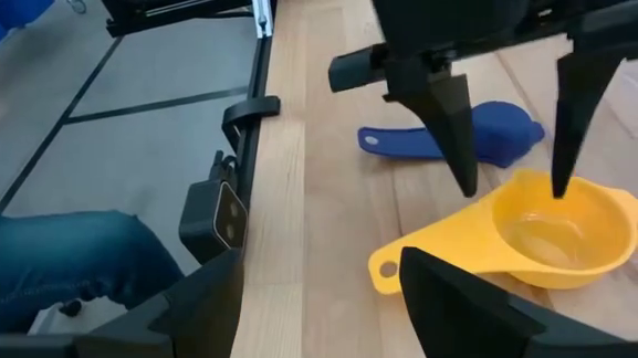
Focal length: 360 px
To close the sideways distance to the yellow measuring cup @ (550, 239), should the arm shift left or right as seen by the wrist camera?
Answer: Right
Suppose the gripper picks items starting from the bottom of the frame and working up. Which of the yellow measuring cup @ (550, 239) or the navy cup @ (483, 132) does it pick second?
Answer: The navy cup
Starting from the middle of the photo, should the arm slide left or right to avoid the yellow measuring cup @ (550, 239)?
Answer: Left
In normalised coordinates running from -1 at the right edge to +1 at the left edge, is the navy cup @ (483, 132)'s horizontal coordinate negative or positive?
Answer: Negative
